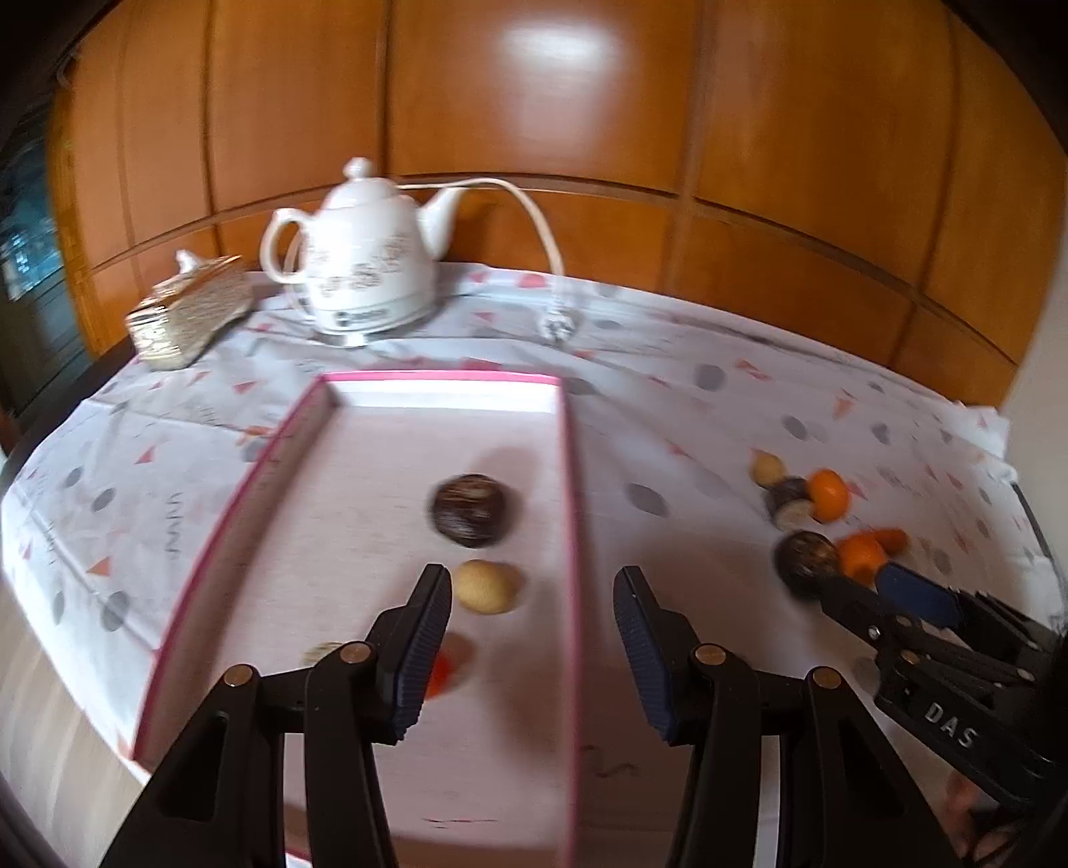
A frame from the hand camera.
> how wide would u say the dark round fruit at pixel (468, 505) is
0.039 m
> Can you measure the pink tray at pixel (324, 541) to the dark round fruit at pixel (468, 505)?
0.087 m
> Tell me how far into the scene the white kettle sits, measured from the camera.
0.328 m
